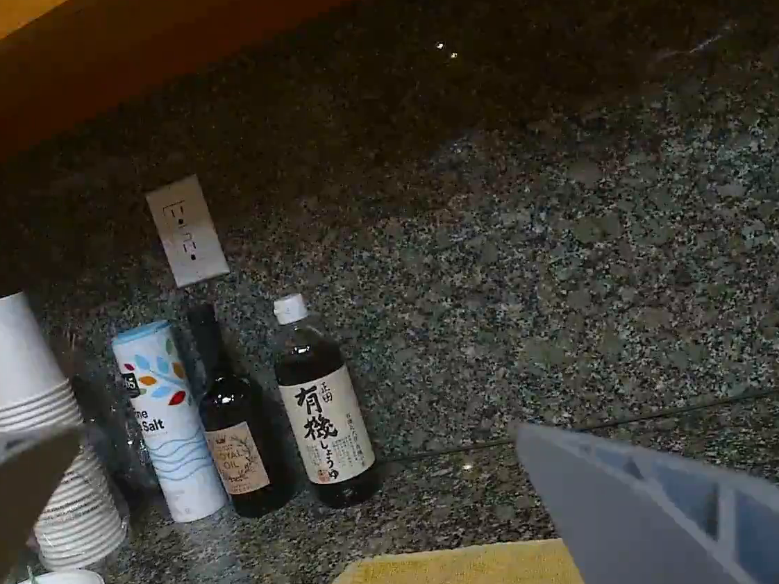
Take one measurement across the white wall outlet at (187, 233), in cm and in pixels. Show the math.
Actual span ≈ 11.0 cm
Edges: (170, 184), (204, 279)
Span in pixels = √((204 - 170)² + (279 - 184)²) = 101 px
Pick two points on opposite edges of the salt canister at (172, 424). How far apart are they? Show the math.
Actual span ≈ 21.3 cm
Edges: (136, 328), (206, 516)
Span in pixels = √((206 - 136)² + (516 - 328)²) = 201 px
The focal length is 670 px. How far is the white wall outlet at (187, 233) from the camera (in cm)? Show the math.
Depth = focal length × actual span / span in pixels = 670 × 11.0 / 101 = 73.0 cm
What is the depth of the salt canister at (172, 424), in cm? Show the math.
Depth = focal length × actual span / span in pixels = 670 × 21.3 / 201 = 71.0 cm
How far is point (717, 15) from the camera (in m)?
0.525
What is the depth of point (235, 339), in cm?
74.0
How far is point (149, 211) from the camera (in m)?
0.749
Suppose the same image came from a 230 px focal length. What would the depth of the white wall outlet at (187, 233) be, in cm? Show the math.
Depth = focal length × actual span / span in pixels = 230 × 11.0 / 101 = 25.0 cm
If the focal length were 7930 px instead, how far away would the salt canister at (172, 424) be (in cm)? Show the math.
Depth = focal length × actual span / span in pixels = 7930 × 21.3 / 201 = 840.3 cm
